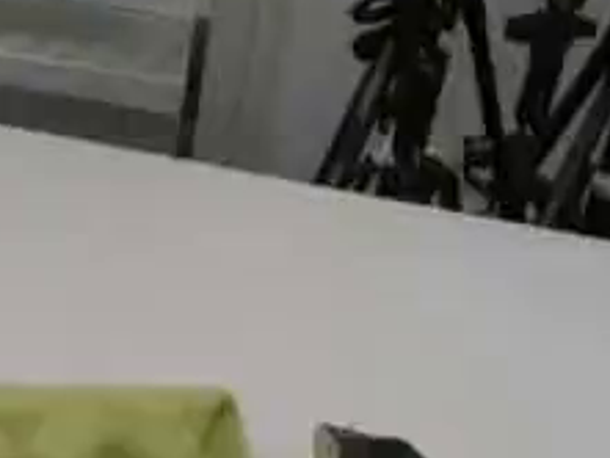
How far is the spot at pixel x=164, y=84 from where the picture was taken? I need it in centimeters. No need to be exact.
Roughly 108 centimeters.
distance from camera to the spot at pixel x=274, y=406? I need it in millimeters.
Roughly 383 millimeters from the viewpoint.
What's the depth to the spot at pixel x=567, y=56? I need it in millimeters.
Estimated at 1280 millimeters.
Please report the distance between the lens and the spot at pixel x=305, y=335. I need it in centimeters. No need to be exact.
It's 45 centimeters away.
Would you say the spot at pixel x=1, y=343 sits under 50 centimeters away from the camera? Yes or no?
yes
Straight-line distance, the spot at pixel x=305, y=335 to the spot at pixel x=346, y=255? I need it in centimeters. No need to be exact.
Somewhere around 11 centimeters.
